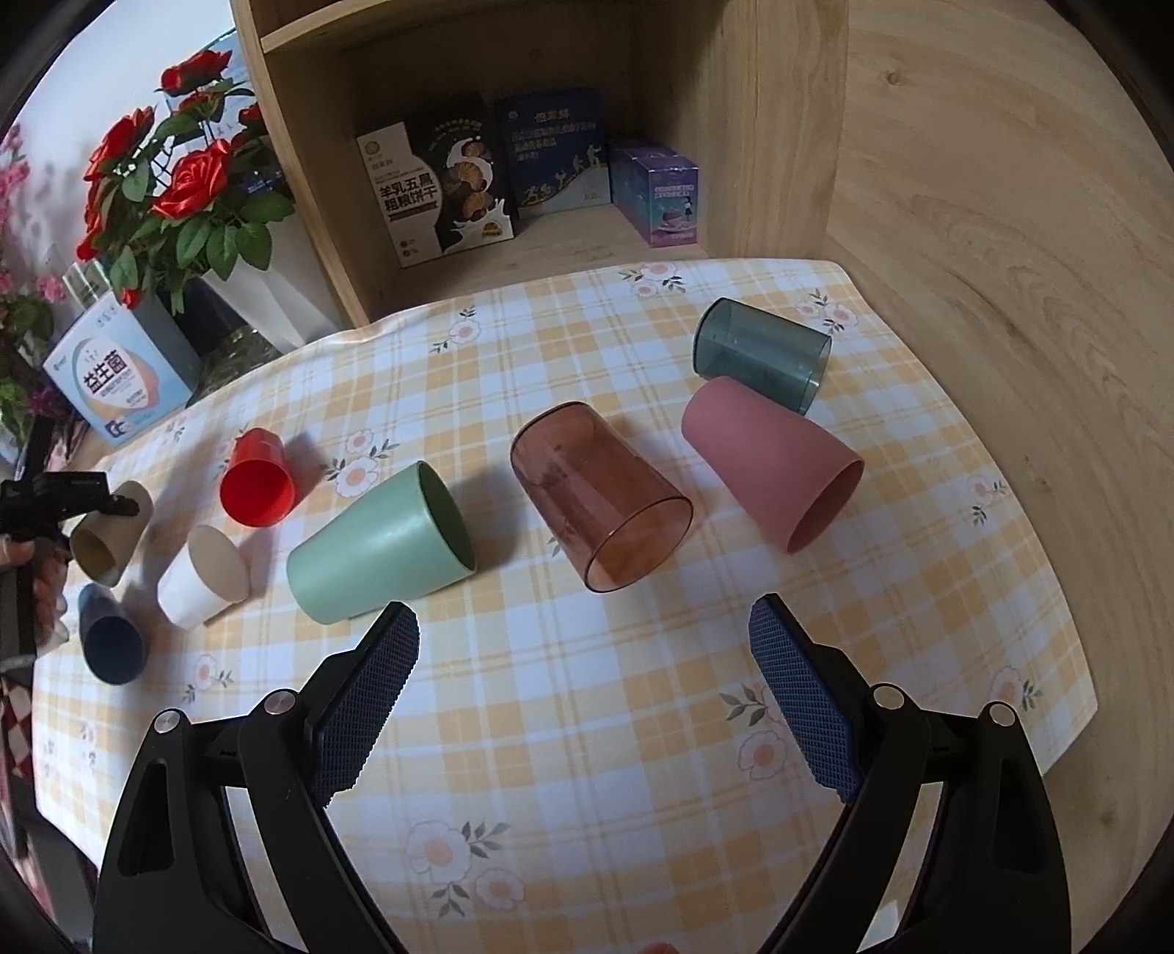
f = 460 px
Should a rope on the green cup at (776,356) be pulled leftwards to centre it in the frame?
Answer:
yes
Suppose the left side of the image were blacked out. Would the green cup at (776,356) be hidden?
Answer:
no
